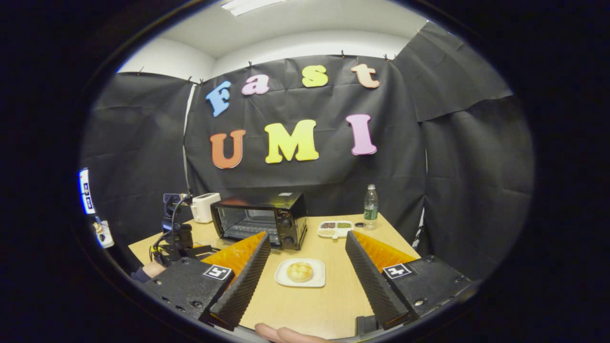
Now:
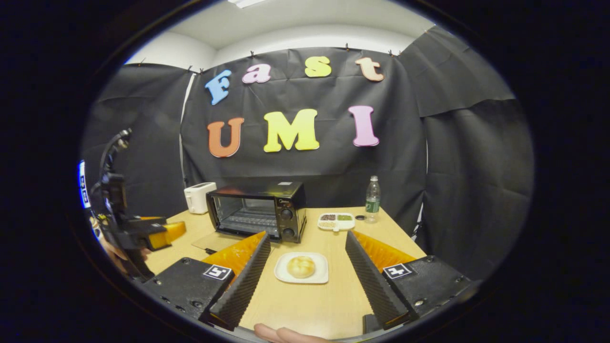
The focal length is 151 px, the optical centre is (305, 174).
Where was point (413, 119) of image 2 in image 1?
[411, 124]
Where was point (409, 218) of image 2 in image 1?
[410, 223]
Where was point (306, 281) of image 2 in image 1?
[304, 285]
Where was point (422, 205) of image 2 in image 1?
[423, 210]
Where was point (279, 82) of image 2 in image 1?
[278, 93]
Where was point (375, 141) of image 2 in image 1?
[373, 149]
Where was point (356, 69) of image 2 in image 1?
[352, 76]
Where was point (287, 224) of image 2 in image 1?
[287, 233]
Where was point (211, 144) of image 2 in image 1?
[215, 155]
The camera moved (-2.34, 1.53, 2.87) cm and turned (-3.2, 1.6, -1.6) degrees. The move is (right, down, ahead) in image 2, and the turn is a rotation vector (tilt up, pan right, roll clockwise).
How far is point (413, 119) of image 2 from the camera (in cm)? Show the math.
In image 1: (411, 124)
Lens distortion: too large to triangulate
Depth ≈ 79.7 cm
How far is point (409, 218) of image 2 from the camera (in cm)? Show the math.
In image 1: (410, 223)
Lens distortion: too large to triangulate
Depth ≈ 90.6 cm
